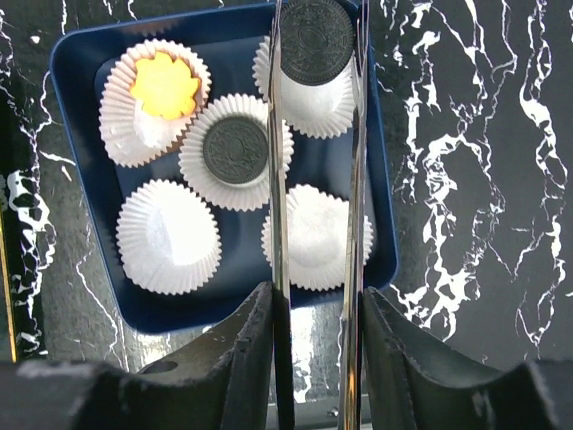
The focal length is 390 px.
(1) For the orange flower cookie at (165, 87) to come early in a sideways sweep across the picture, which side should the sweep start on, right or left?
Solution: left
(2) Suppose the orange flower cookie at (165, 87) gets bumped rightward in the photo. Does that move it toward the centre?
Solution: yes
